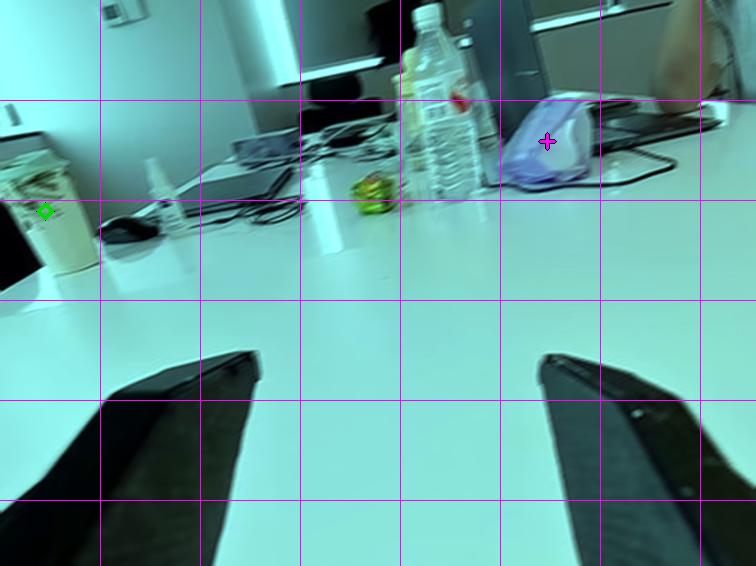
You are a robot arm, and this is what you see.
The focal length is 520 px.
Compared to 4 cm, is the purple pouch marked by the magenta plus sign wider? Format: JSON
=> {"estimate": true}
